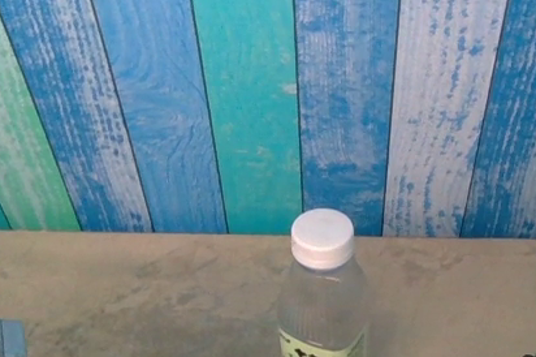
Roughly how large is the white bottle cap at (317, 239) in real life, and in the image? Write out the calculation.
True size: about 3.8 cm
Edge pixels: (292, 239), (353, 239)
Size in pixels = 353 - 292 = 61 px
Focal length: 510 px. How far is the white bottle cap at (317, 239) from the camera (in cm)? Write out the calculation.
Distance from the camera = focal length * true size / size in pixels = 510 * 3.8 / 61 = 31.8 cm
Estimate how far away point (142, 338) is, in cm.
50.5
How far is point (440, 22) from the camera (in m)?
0.46
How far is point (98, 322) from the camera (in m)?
0.52
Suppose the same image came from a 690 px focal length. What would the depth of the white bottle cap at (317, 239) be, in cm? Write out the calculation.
Distance from the camera = focal length * true size / size in pixels = 690 * 3.8 / 61 = 43.0 cm
